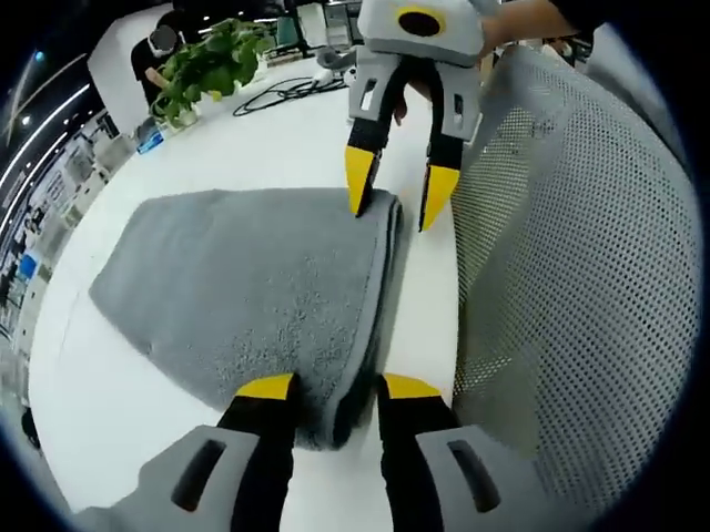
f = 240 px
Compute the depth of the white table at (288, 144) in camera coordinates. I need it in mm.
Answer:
Approximately 291 millimetres
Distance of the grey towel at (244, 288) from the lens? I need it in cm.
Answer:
Approximately 15.1 centimetres
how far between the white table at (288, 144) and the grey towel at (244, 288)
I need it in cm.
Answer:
Approximately 23.5 centimetres
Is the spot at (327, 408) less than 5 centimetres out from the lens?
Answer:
No
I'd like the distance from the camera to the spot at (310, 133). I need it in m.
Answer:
Approximately 0.301 metres
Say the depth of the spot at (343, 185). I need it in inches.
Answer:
Approximately 8.7 inches
